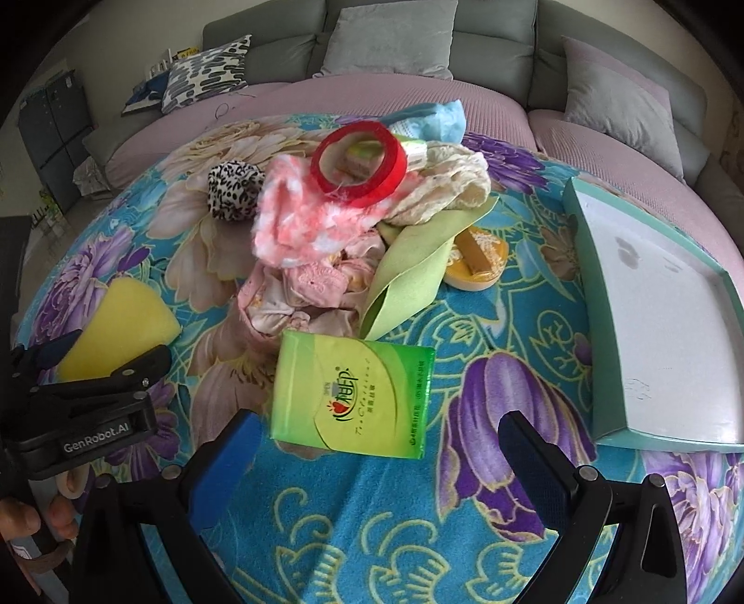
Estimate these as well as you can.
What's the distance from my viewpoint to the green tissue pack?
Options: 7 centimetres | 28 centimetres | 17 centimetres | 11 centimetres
11 centimetres
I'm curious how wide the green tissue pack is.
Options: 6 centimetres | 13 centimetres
6 centimetres
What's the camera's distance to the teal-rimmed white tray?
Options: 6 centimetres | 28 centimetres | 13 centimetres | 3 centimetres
13 centimetres
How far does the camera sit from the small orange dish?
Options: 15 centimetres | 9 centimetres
15 centimetres
